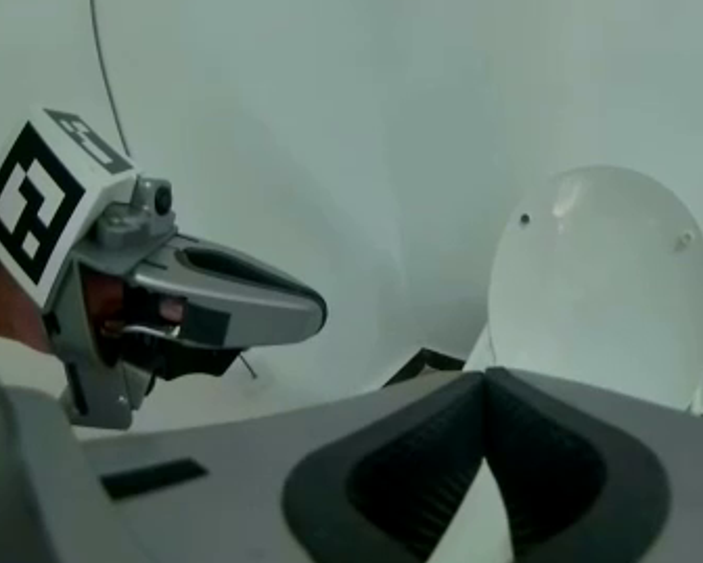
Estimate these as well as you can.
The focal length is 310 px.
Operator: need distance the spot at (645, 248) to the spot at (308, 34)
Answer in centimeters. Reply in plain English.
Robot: The distance from the spot at (645, 248) to the spot at (308, 34) is 86.4cm.
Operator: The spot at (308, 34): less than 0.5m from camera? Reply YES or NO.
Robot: NO
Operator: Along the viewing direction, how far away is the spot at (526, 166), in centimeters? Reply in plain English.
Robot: The estimated depth of the spot at (526, 166) from the camera is 65.2cm.
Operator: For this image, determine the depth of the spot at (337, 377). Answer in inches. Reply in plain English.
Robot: The distance from the camera to the spot at (337, 377) is 40.1in.
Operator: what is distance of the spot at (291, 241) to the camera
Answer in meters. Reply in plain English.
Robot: From where the picture was taken, the spot at (291, 241) is about 0.814m away.
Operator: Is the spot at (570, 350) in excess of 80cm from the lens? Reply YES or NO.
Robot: NO
